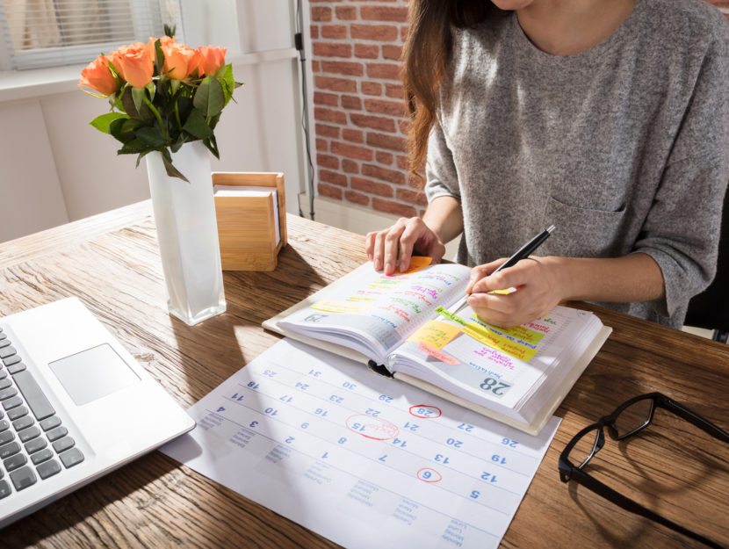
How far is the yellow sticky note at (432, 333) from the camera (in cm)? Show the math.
Endpoints: (409, 340), (461, 329)
True size ≈ 6.5 cm
Apparent size = √((461 − 409)² + (340 − 329)²) = 53 px
Focal length ≈ 550 px
Depth = focal length × true size ÷ apparent size = 550 × 6.5 ÷ 53 = 67.5 cm
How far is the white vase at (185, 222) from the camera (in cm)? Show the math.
Endpoints: (177, 151), (201, 322)
True size ≈ 23.2 cm
Apparent size = √((201 − 177)² + (322 − 151)²) = 173 px
Depth = focal length × true size ÷ apparent size = 550 × 23.2 ÷ 173 = 73.8 cm
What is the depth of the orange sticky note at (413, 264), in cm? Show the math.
Endpoints: (396, 273), (432, 261)
True size ≈ 6.2 cm
Apparent size = √((432 − 396)² + (273 − 261)²) = 38 px
Depth = focal length × true size ÷ apparent size = 550 × 6.2 ÷ 38 = 89.7 cm
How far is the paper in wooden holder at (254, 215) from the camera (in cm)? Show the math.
Endpoints: (249, 172), (249, 271)
True size ≈ 16.2 cm
Apparent size = 271 − 172 = 99 px
Depth = focal length × true size ÷ apparent size = 550 × 16.2 ÷ 99 = 90.0 cm
